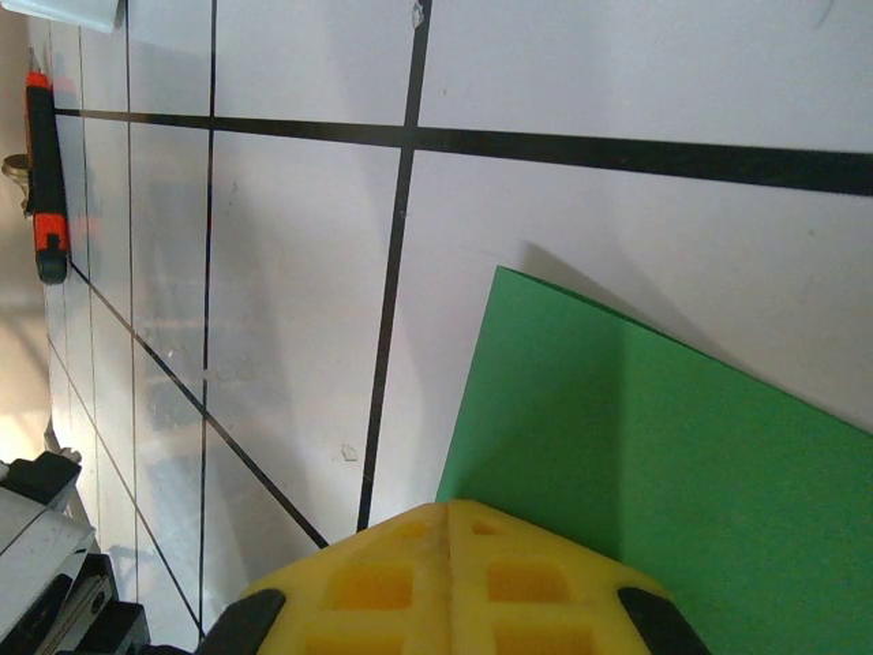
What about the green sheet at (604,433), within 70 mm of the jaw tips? yes
